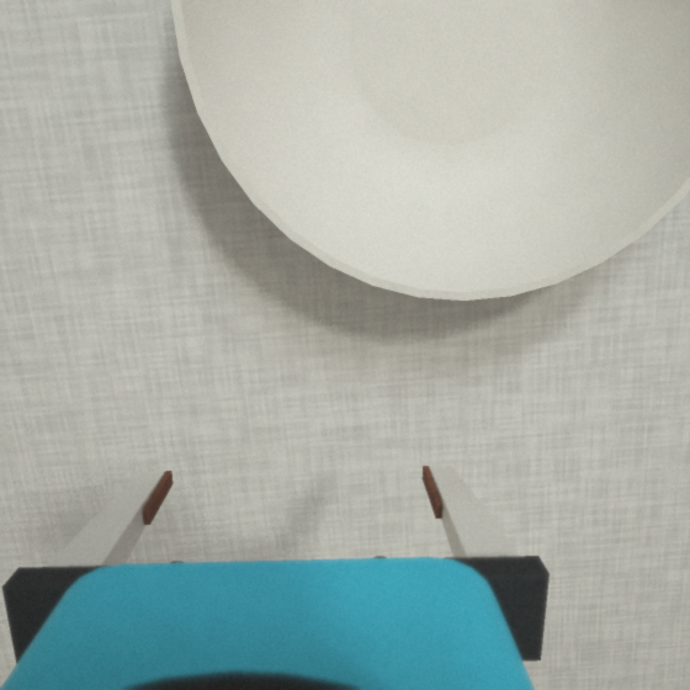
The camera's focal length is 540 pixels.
So is the bowl at 449,129 further from the camera than 40 cm, would you say?
A) Yes B) No
B
Is the distance from the camera to point 94,293 smaller than the distance from the camera to point 210,10?
A) No B) Yes
A
Find the depth of point 72,409.
A) 11.8 cm B) 50.0 cm C) 24.3 cm D) 102.8 cm
C
Tell me if point 439,373 is nearer to the camera than 50 cm.
A) Yes B) No
A
